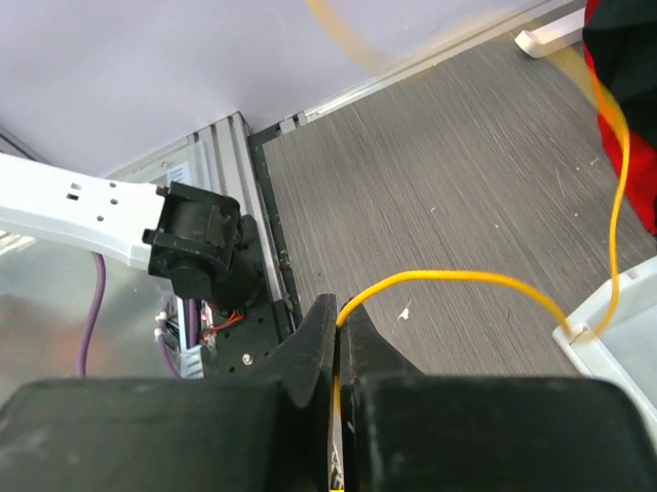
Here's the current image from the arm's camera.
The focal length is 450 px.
The camera is separated from the spot at column 277, row 284 by 48.8 centimeters.
From the viewpoint of this photo, the spot at column 256, row 270 is 48.9 centimeters away.
The depth at the spot at column 97, row 385 is 3.5 centimeters.
The z-distance from the camera to the spot at column 381, row 324 is 42.5 centimeters.
